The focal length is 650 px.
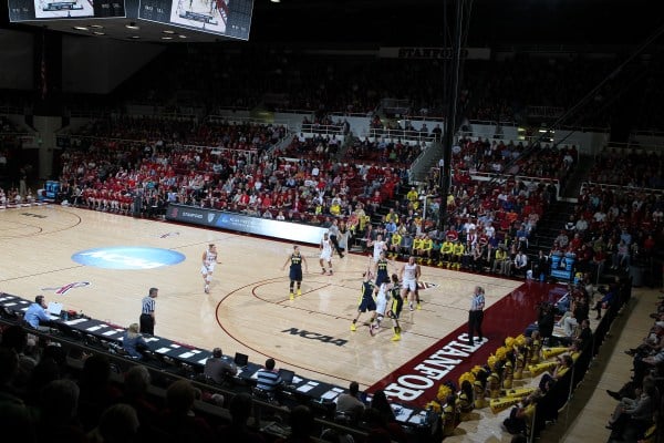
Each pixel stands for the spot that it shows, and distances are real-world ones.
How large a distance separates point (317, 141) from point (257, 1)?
359 inches

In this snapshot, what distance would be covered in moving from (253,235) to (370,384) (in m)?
17.6

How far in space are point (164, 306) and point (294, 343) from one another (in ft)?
14.6

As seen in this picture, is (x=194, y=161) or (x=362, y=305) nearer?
(x=362, y=305)

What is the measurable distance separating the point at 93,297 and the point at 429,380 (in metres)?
9.82

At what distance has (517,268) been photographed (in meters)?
24.2

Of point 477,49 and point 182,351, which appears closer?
point 182,351

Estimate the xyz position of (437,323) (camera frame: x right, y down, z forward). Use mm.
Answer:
(2852, 2762, 17422)

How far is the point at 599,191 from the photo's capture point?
26812mm

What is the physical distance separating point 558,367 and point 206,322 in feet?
27.9

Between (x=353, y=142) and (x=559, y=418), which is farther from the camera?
(x=353, y=142)

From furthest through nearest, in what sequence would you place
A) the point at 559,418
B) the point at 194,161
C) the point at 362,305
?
the point at 194,161 > the point at 362,305 > the point at 559,418

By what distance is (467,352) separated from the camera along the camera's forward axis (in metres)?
15.2

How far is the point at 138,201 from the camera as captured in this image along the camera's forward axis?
110ft

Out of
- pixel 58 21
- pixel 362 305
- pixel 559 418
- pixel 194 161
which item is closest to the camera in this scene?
pixel 559 418

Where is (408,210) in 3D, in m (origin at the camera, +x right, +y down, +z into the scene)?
(3.35, -0.46, 28.16)

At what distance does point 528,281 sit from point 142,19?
16582 millimetres

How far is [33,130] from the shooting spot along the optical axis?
43219 mm

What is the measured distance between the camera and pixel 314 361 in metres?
14.0

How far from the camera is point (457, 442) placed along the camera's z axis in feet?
34.6

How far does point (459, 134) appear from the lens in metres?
34.6

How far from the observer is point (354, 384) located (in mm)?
9469

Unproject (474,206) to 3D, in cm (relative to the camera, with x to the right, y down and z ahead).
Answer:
(615, -65, 2791)
